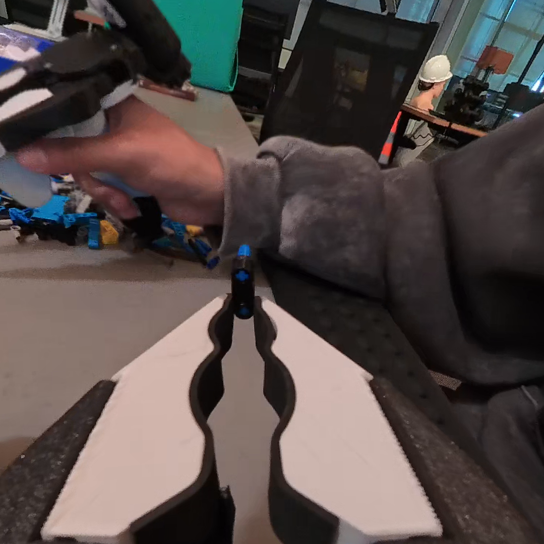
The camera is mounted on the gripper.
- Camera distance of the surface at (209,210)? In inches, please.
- 13.3 in
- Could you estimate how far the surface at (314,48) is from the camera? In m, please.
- 1.494 m
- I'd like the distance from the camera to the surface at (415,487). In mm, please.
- 66 mm
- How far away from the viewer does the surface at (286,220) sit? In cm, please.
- 33.7 cm
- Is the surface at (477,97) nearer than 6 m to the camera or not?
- yes
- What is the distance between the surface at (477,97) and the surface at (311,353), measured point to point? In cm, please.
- 378.8 cm
